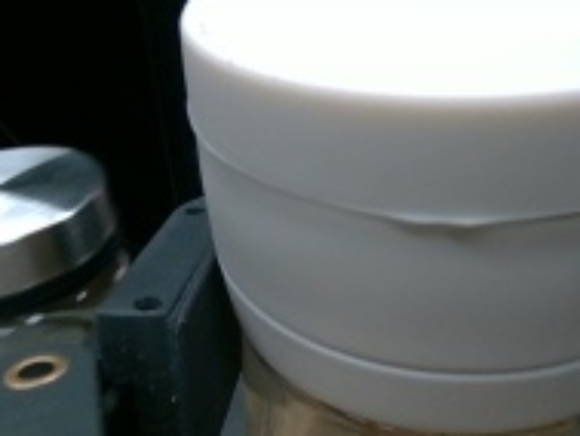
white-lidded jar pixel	(464, 201)
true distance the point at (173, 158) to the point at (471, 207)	1.512 metres
